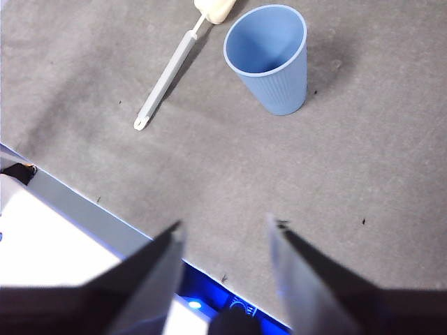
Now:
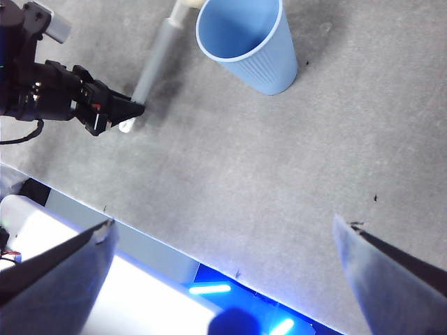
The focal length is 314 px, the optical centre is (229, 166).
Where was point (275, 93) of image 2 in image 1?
[282, 114]
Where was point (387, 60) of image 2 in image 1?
[387, 100]
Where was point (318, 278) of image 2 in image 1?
hidden
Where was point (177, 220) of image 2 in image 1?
[171, 220]
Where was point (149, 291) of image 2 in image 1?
hidden
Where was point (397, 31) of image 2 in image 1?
[399, 76]
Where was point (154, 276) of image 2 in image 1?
hidden
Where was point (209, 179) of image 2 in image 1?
[209, 184]
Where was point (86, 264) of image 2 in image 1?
on the gripper
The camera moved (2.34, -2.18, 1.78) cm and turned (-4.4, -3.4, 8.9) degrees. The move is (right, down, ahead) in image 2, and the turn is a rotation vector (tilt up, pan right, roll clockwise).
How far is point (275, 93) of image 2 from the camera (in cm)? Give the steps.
Same point in image 1: (282, 114)
Lens distortion: small
Without the rotation = (282, 114) rotated by (4.4, 3.4, -8.9) degrees = (292, 79)
Parallax in x = 292 - 275 = 17 px
Pixels from centre = 292 - 229 = 63 px
Depth = (focal length * move right - pixels from centre * move ahead) / parallax = (314 * 2.34 - 63 * 1.78) / 17 = (734.76 - 112.14) / 17 = 622.62 / 17 = 36.6 cm
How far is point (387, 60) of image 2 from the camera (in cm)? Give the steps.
Same point in image 1: (387, 100)
Lens distortion: small
Without the rotation = (387, 100) rotated by (4.4, 3.4, -8.9) degrees = (400, 45)
Parallax in y = 45 - 60 = -15 px
Pixels from centre = 45 - 166 = -121 px
Depth = (focal length * move down - pixels from centre * move ahead) / parallax = (314 * (-2.18) - (-121) * 1.78) / (-15) = (-684.52 - (-215.38)) / (-15) = -469.14 / (-15) = 31.3 cm
